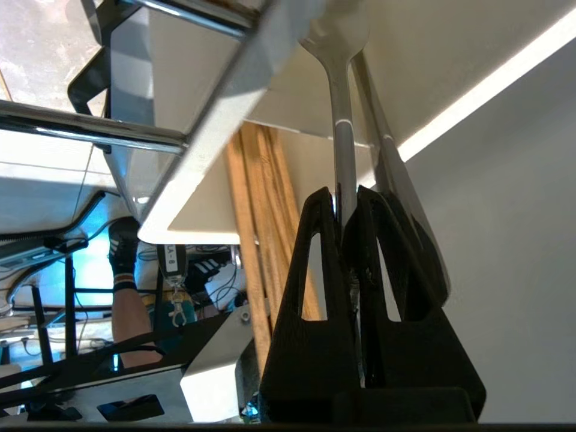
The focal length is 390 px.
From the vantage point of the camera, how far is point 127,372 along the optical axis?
1.177 feet

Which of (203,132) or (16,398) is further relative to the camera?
(16,398)

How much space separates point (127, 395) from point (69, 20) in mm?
614

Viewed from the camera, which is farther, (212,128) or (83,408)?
(83,408)

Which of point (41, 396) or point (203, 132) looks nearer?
point (203, 132)

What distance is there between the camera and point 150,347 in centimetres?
37.8

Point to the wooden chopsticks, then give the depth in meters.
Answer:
(255,210), 0.174 meters

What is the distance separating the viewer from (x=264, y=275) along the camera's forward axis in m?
0.17

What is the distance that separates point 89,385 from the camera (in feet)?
1.15

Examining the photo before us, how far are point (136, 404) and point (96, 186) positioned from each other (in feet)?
2.78

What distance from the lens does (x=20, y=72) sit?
0.74 metres

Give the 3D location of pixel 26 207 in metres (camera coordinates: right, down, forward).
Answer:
(-0.723, -0.024, 1.120)

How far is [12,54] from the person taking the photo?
2.331 feet

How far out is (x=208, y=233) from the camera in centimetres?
17.0

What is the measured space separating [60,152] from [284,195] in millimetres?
948

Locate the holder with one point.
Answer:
(207, 180)

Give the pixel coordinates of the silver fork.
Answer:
[342,120]

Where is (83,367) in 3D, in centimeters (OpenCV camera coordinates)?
(-18.5, 13.8, 36.1)

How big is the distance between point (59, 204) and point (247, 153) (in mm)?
1151

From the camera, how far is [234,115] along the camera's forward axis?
0.10m
